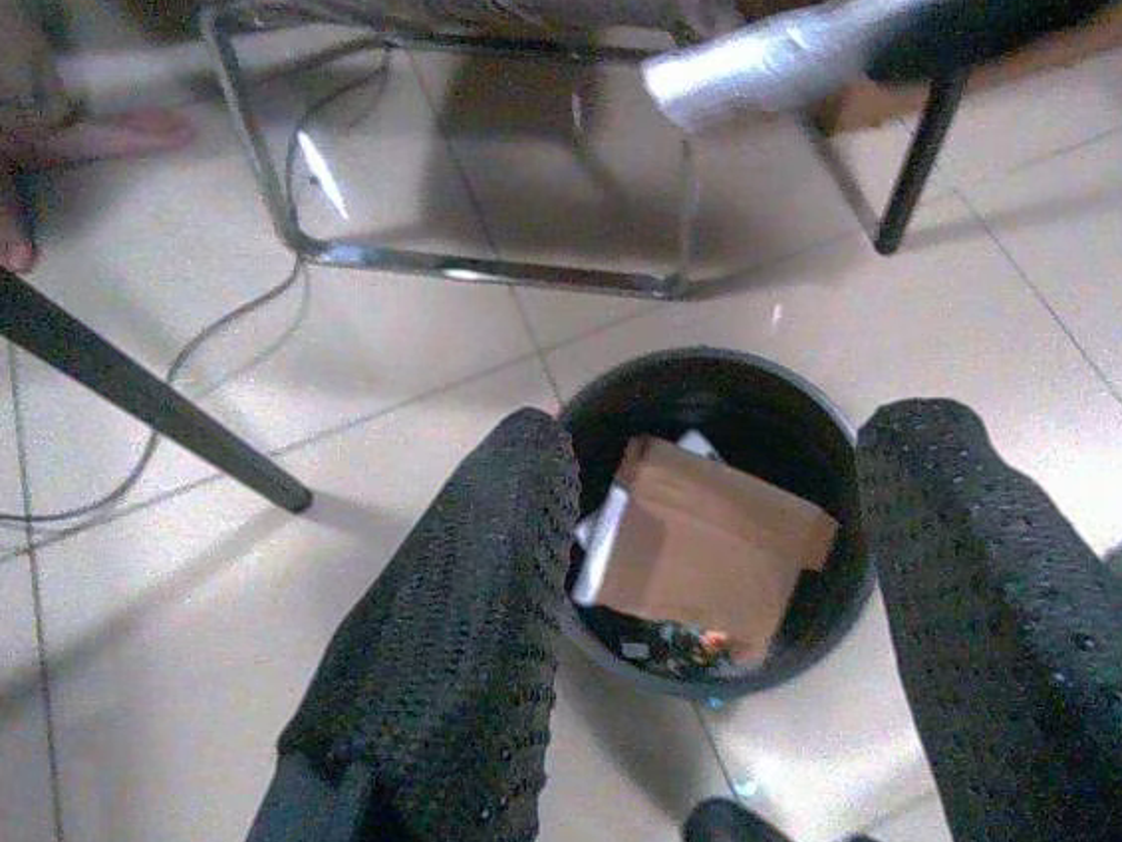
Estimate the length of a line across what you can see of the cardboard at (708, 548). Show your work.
Real size ≈ 13.5 cm
Edge pixels: (679, 621), (740, 470)
Size in the image = √((740 - 679)² + (621 - 470)²) = 163 px
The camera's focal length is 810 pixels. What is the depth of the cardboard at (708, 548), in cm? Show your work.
Depth = focal length · real size / size in the image = 810 · 13.5 / 163 = 67.1 cm
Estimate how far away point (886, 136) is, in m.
1.016
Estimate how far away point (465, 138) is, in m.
1.015
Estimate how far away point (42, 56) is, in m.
0.846
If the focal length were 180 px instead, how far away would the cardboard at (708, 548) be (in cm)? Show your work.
Depth = focal length · real size / size in the image = 180 · 13.5 / 163 = 14.9 cm
